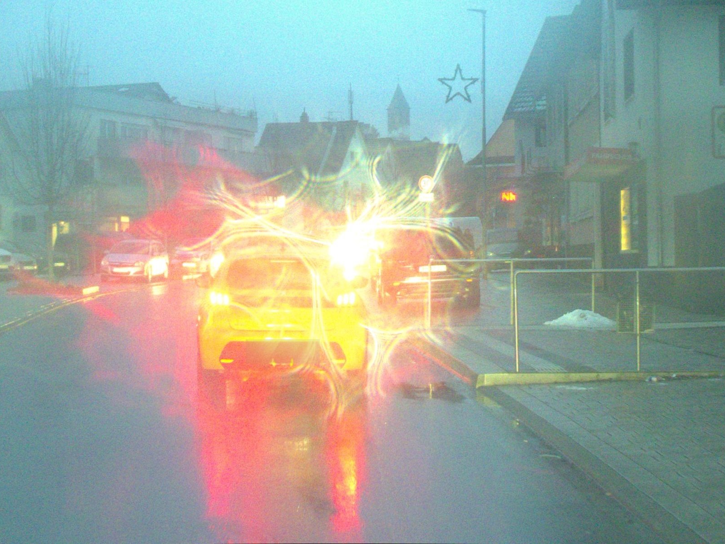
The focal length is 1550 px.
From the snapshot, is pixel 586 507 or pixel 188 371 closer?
pixel 586 507

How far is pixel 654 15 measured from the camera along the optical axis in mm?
28803

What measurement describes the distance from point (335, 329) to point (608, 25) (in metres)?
23.1

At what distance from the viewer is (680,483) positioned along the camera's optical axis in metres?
9.62

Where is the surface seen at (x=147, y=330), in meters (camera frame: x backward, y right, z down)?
(-14.51, -2.02, 0.54)

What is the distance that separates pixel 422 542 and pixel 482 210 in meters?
50.6

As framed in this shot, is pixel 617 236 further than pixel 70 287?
No

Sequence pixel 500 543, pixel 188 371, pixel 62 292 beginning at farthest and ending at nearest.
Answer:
pixel 62 292, pixel 188 371, pixel 500 543

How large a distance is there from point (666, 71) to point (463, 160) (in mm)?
29691

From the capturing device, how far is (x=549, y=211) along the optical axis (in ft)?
223

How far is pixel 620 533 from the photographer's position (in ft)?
26.9

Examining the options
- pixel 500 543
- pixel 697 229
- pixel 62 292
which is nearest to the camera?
pixel 500 543

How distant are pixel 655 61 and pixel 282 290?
15.8 metres

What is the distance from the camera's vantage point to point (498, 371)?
15.8 metres

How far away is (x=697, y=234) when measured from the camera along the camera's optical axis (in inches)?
1117

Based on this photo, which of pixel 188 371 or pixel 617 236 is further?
pixel 617 236

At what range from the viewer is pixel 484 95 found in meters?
49.1

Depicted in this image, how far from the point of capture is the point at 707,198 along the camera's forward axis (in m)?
28.2

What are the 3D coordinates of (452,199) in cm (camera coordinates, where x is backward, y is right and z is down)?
(-5831, 338, -272)

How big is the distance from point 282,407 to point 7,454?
12.9 ft

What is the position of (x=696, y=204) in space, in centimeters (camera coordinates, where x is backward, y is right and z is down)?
(-2869, 615, -123)

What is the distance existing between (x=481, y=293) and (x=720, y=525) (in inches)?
863

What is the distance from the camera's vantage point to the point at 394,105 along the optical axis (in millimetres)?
58270
